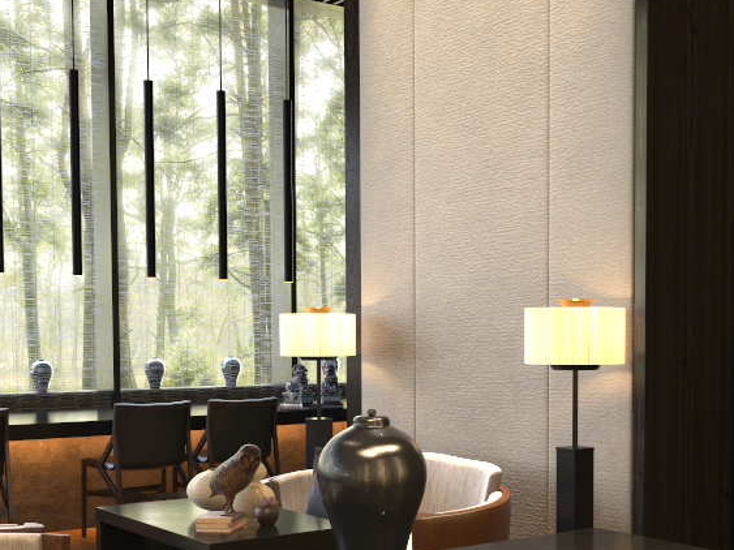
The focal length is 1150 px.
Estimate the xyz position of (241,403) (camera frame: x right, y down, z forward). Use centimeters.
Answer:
(-75, 78, 702)

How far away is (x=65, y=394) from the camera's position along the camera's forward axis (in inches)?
338

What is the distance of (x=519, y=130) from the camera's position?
4.99 metres

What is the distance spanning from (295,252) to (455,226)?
438 cm

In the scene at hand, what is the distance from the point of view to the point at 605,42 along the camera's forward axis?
4567mm

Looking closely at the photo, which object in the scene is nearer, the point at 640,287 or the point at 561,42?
the point at 640,287

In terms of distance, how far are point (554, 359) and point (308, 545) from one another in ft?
3.63

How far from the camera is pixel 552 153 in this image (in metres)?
4.81

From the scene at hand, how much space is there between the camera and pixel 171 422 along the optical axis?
683 centimetres

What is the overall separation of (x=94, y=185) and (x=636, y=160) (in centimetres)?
557

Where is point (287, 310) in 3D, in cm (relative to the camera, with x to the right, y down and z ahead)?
(-65, 30, 961)

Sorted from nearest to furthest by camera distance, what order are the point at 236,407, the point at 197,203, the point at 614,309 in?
the point at 614,309 < the point at 236,407 < the point at 197,203

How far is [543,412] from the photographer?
4.80 meters

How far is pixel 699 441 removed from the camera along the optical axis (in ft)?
14.6

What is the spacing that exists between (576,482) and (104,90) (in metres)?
5.79

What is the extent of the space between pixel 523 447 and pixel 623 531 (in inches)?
26.1

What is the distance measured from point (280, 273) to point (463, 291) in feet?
15.0

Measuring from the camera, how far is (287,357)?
9601 millimetres

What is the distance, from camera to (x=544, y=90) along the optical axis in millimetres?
4865

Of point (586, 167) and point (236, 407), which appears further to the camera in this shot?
point (236, 407)

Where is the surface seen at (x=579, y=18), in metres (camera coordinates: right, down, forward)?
(0.86, -1.02, 4.70)

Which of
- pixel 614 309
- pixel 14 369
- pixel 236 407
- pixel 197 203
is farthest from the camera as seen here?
pixel 197 203

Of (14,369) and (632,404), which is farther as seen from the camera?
(14,369)
